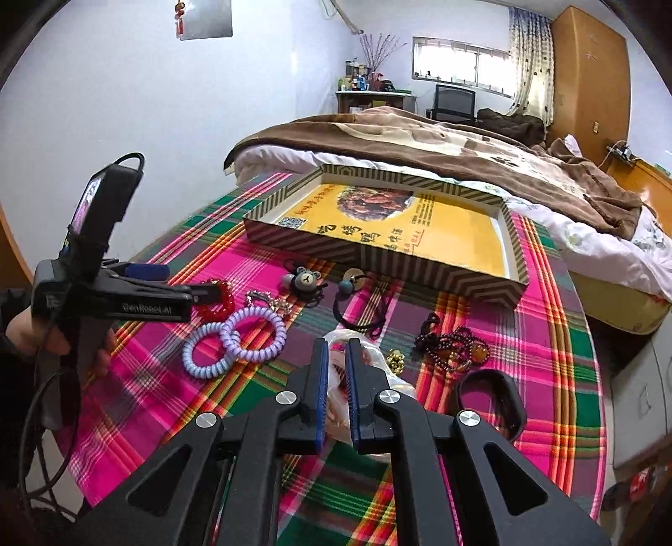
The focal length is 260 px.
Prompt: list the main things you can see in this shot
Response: I can see a shallow box with a yellow printed inside, hair ties, beaded bands, a black wristband, a plaid cloth, a bed with a brown blanket, a black chair, a wooden cabinet, a hand holding a black device, and the gripper's jaws.

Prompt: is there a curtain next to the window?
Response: Yes, a patterned curtain hangs at the right side of the window.

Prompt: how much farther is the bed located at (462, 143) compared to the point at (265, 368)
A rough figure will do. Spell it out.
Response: eighty-two centimetres

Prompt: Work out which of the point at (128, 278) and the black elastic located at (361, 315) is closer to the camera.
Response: the point at (128, 278)

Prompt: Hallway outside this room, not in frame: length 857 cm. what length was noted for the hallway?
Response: 857 cm

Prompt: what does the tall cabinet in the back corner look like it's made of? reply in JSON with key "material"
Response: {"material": "wood"}

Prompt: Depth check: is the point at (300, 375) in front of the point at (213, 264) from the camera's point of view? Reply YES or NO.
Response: YES

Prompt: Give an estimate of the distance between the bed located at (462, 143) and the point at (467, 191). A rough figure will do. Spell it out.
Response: ninety-two centimetres

